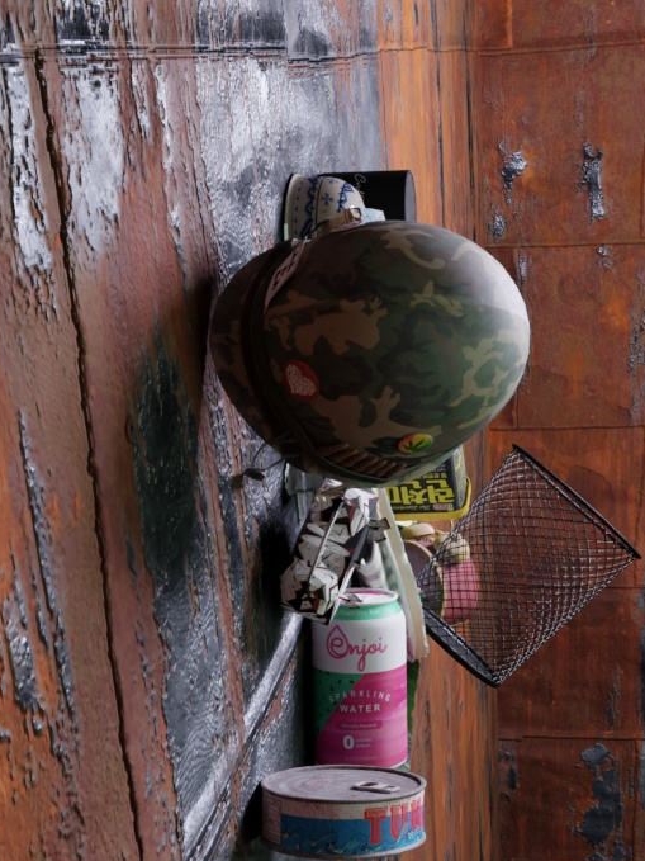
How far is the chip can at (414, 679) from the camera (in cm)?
129.8
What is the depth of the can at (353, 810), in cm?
91.2
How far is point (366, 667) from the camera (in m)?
1.047
